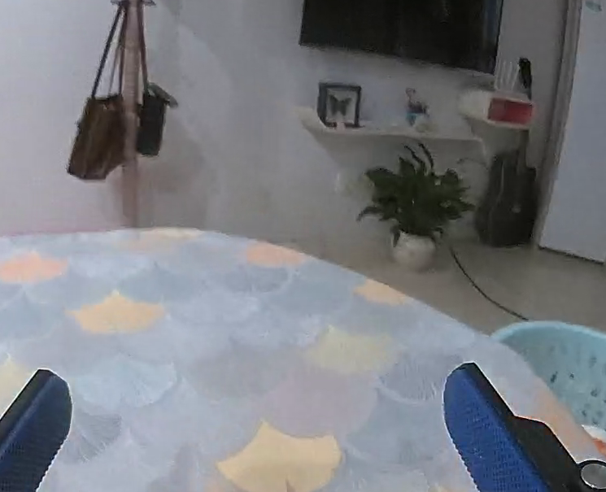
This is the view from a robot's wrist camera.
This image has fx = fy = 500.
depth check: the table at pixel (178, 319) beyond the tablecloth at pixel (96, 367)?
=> yep
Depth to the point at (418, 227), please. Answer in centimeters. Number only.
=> 209.2
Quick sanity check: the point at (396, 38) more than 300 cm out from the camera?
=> nope
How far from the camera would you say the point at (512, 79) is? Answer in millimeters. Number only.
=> 2385
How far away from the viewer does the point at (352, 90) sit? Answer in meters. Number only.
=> 1.987
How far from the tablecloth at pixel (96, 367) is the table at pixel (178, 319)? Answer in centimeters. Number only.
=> 6.9
